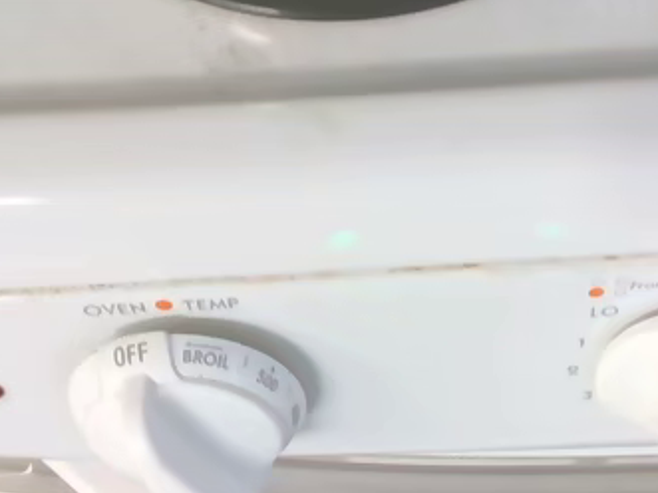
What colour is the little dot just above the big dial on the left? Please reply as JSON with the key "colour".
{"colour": "orange"}

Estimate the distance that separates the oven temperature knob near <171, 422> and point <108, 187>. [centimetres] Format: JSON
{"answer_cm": 6.0}

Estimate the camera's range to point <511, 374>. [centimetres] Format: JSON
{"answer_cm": 31.4}

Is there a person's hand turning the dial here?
No, there is no hand on the dial.

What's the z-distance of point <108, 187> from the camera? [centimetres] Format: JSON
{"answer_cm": 26.5}

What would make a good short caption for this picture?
Oven knob on a stove front

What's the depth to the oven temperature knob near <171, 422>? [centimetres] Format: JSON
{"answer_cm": 28.7}

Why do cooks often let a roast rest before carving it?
Resting helps the meat hold on to its juices when it is cut.

